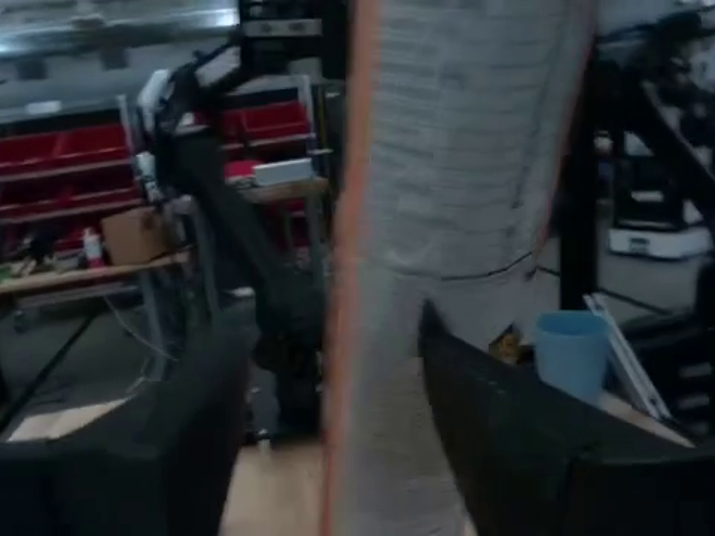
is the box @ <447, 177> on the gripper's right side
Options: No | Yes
Yes
